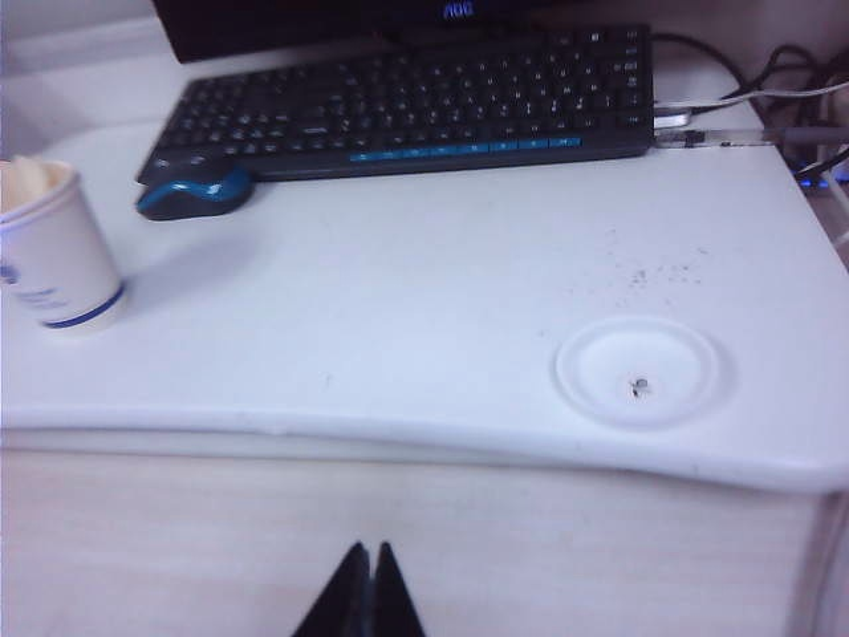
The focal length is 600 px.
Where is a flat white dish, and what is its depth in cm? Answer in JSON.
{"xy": [637, 370], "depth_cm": 27.6}
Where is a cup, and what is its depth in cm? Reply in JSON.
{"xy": [52, 247], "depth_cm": 34.1}
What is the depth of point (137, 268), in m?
0.443
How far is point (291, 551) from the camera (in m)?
0.302
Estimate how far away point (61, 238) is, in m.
0.343
